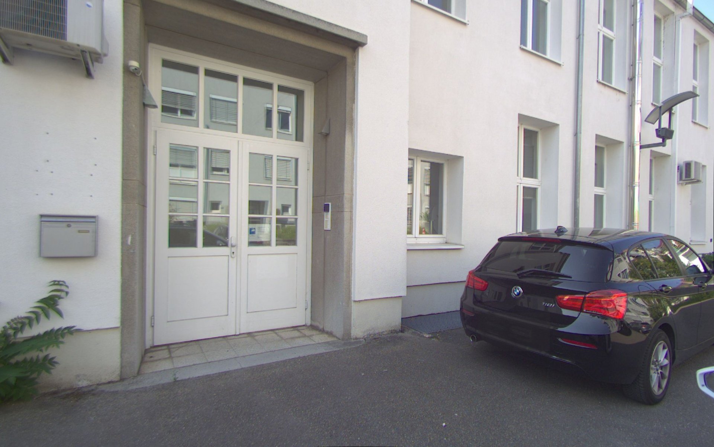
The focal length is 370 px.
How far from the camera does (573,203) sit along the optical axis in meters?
7.84

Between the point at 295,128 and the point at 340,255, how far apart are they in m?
1.90

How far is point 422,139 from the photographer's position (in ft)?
18.7

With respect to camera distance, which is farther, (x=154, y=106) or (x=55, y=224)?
(x=154, y=106)

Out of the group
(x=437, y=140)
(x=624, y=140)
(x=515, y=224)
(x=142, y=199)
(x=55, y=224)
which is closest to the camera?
(x=55, y=224)

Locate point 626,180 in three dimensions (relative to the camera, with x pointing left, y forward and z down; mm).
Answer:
(-6712, 9222, -1103)

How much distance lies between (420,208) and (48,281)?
4.91 m

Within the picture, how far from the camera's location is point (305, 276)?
5016mm

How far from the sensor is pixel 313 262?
16.2 ft

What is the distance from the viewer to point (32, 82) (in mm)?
2853

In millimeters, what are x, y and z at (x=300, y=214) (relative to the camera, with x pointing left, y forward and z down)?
(809, 4977, -160)

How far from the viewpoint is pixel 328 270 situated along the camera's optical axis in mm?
4605

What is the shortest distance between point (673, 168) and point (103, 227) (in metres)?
13.9

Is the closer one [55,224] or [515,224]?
[55,224]

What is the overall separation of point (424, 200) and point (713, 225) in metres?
12.8

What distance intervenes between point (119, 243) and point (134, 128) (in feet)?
3.42

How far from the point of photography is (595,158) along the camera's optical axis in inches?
377

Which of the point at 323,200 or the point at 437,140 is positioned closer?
the point at 323,200

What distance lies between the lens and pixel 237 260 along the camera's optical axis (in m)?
4.51

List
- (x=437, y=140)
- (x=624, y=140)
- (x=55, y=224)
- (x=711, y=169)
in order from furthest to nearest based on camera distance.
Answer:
(x=711, y=169) → (x=624, y=140) → (x=437, y=140) → (x=55, y=224)

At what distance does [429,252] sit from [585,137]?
517cm

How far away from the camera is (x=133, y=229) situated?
3.60 m

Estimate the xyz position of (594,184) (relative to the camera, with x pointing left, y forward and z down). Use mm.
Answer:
(-6146, 9589, -1059)
